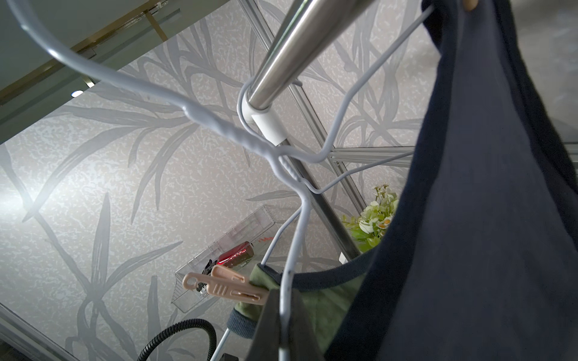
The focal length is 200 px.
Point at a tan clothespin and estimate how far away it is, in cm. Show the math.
Position in the image: (231, 287)
Opposite edges: (223, 297), (229, 269)
Size in pixels = √((229 - 223)² + (297 - 269)²) = 29 px
Physical size ≈ 2.6 cm
Distance = focal length × physical size / size in pixels = 200 × 2.6 / 29 = 17.9 cm
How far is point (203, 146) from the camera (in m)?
0.633
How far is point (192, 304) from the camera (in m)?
0.696
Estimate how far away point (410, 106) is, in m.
0.385
